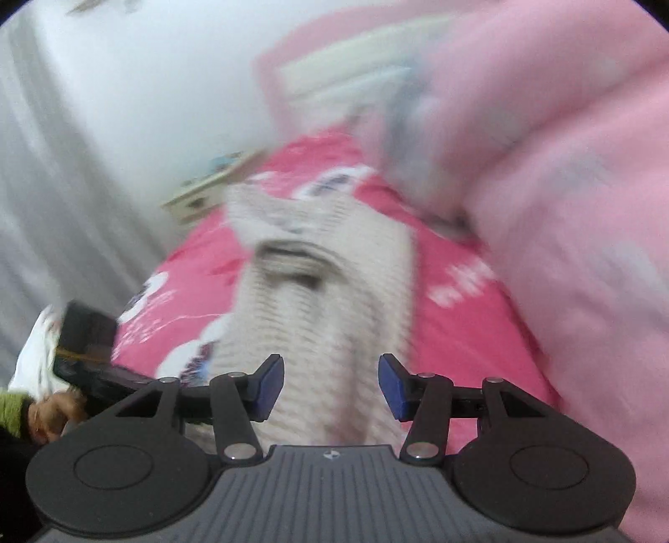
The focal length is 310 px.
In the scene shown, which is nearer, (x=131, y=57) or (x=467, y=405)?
(x=467, y=405)

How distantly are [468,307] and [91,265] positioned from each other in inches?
64.82

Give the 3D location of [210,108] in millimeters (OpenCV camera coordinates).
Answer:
(-707, -1008, 1475)

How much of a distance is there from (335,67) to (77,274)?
1577 millimetres

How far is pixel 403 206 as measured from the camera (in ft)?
1.669

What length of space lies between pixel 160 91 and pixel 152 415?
77.58 inches

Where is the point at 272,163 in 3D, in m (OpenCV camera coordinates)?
(-0.251, -0.498, 1.201)

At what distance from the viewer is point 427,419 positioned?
0.069 metres

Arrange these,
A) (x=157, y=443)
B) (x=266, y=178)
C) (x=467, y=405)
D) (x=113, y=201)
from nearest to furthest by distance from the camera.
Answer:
(x=157, y=443), (x=467, y=405), (x=266, y=178), (x=113, y=201)

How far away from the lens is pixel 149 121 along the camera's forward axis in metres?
1.397

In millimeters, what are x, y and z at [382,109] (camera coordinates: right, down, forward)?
(73, -261, 407)

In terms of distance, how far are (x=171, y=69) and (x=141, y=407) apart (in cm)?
198.7

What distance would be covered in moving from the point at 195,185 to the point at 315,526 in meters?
1.667

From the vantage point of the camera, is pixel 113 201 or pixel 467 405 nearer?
pixel 467 405

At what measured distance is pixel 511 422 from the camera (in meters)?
0.060

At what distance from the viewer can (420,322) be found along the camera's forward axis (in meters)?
0.286

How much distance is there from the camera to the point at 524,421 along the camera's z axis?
59mm

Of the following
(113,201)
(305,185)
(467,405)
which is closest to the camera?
(467,405)

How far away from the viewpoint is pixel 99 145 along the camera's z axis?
1266 millimetres

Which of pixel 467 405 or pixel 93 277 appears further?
pixel 93 277

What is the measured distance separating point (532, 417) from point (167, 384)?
0.341 feet

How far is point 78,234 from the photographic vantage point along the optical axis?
3.738 feet

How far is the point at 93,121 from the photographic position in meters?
1.204
